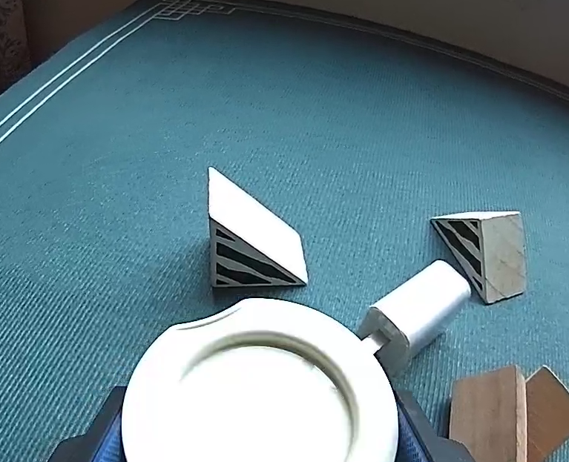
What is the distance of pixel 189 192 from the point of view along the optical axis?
0.759 feet

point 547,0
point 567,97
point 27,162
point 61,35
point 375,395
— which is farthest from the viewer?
point 61,35

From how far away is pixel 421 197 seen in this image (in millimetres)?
253

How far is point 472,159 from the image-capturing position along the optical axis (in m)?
0.292

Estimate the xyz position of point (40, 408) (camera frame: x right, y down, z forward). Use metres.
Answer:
(-0.089, 0.063, 0.140)

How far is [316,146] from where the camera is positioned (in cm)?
27.4

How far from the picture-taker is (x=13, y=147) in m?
0.246

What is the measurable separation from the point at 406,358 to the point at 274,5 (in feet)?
1.381

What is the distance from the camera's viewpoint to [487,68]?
0.421 meters

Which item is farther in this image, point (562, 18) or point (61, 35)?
point (61, 35)

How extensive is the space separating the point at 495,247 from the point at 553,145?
7.74 inches

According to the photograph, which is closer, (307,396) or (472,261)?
(307,396)

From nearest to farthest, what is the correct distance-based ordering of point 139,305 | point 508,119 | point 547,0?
point 139,305 < point 508,119 < point 547,0

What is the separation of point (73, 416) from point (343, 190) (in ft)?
0.573

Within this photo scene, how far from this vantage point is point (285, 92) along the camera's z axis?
1.048ft

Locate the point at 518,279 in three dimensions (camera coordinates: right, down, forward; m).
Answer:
(0.119, 0.022, 0.210)

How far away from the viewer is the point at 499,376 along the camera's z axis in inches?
5.82

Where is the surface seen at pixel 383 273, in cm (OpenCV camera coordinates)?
(4.6, 1.9, 20.9)

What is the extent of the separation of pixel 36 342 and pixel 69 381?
24mm

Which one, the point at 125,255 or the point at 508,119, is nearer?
the point at 125,255

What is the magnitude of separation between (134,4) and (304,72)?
0.754 ft

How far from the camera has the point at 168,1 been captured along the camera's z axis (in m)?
0.444

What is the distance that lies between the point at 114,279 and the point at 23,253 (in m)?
0.051
